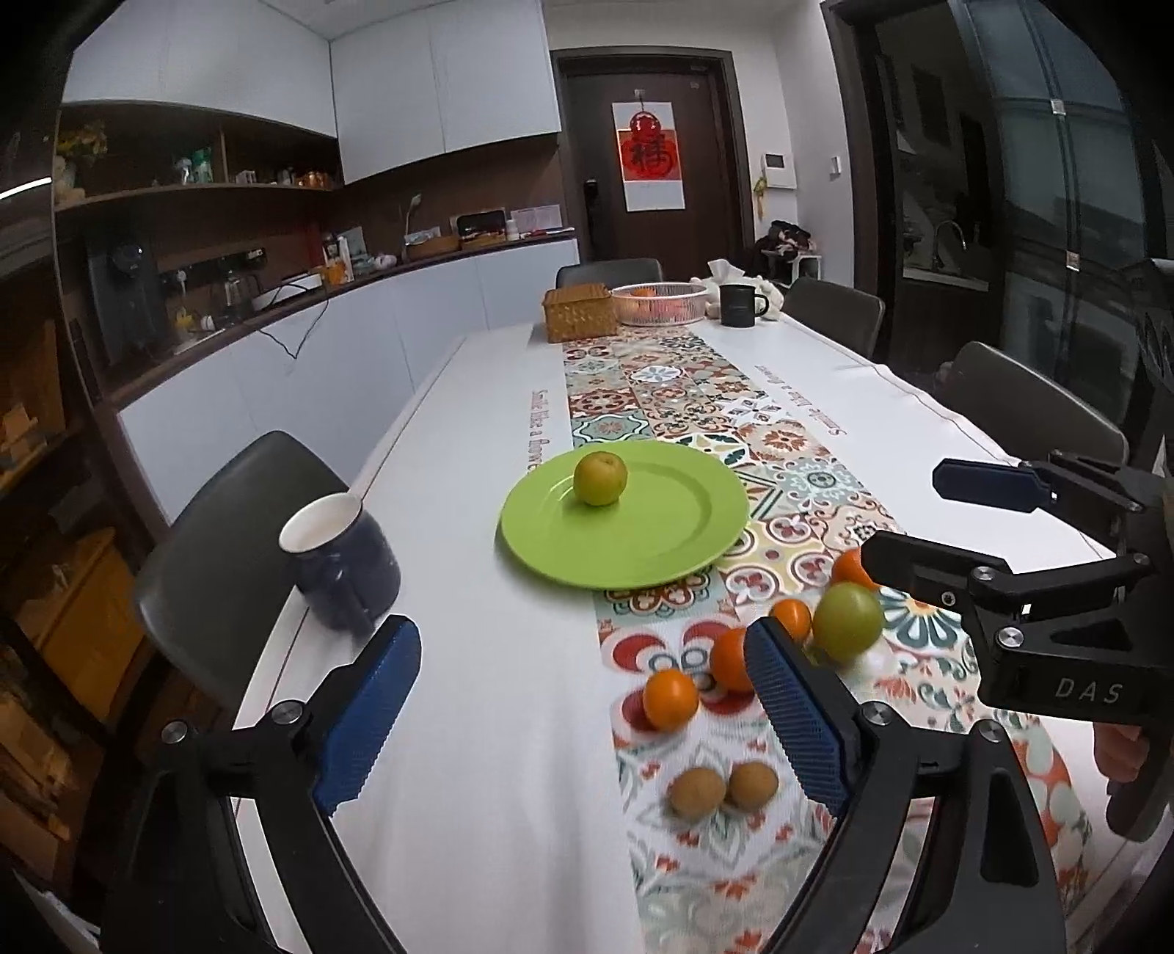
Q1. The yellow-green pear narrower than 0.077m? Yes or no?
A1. yes

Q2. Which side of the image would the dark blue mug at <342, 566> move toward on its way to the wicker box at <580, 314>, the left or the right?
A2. right

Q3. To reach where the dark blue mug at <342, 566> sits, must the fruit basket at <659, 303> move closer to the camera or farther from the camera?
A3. closer

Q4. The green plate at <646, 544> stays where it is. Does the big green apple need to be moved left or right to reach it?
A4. left

